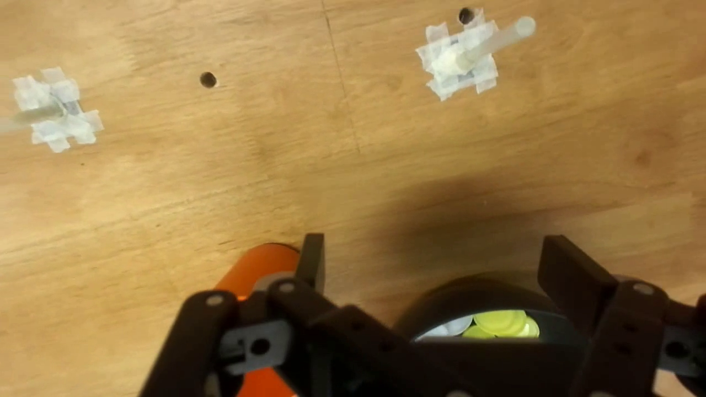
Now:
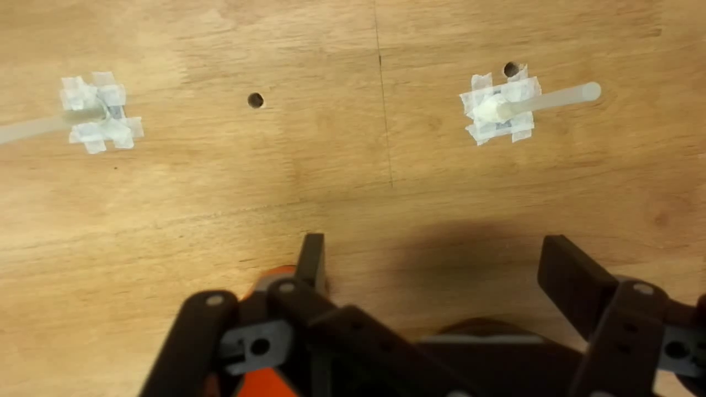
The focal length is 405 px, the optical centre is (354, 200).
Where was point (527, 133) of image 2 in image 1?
[491, 82]
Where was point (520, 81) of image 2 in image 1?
[478, 27]
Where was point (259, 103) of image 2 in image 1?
[212, 83]
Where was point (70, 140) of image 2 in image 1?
[33, 141]
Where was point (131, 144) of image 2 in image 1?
[93, 139]
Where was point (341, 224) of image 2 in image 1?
[313, 196]
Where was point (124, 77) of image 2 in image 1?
[74, 71]
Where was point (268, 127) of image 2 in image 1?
[225, 106]
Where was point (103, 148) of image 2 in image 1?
[67, 145]
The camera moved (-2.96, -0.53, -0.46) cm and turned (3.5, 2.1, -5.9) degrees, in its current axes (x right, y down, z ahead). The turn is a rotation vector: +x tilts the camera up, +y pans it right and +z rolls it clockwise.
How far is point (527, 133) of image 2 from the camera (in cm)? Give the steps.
Same point in image 1: (491, 82)
Lens distortion: small
Corrected for the turn = (491, 82) rotated by (-3.5, -2.1, 5.9) degrees = (483, 123)
Shift in x = 483 - 527 = -44 px
Pixels from centre = 483 - 354 = 129 px
Depth = (focal length * move right - pixels from centre * move ahead) / shift = (405 * (-2.96) - 129 * (-0.46)) / (-44) = (-1198.8 - (-59.34)) / (-44) = -1139.46 / (-44) = 25.9 cm
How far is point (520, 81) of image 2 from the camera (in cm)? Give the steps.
Same point in image 1: (478, 27)
Lens distortion: small
Corrected for the turn = (478, 27) rotated by (-3.5, -2.1, 5.9) degrees = (475, 70)
Shift in x = 475 - 520 = -45 px
Pixels from centre = 475 - 354 = 121 px
Depth = (focal length * move right - pixels from centre * move ahead) / shift = (405 * (-2.96) - 121 * (-0.46)) / (-45) = (-1198.8 - (-55.66)) / (-45) = -1143.14 / (-45) = 25.4 cm
